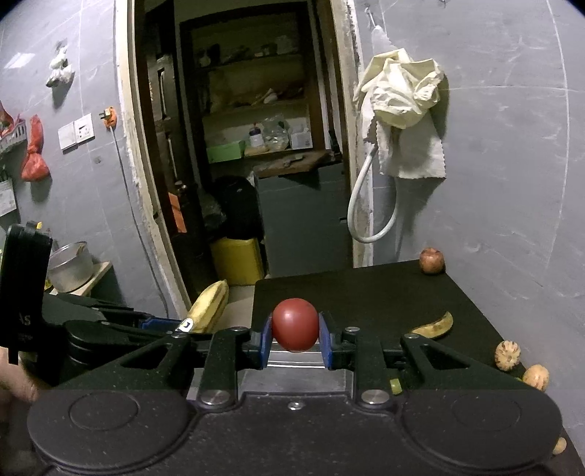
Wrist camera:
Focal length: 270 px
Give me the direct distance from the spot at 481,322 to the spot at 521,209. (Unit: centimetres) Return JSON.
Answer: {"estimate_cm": 24.2}
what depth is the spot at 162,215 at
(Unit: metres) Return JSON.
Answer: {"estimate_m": 0.910}
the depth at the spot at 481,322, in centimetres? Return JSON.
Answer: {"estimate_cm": 45.2}
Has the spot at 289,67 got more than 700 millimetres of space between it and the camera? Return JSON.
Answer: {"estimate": true}
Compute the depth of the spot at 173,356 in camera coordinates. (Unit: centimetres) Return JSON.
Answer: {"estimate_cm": 7.4}
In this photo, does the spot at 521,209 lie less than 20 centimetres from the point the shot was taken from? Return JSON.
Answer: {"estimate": false}
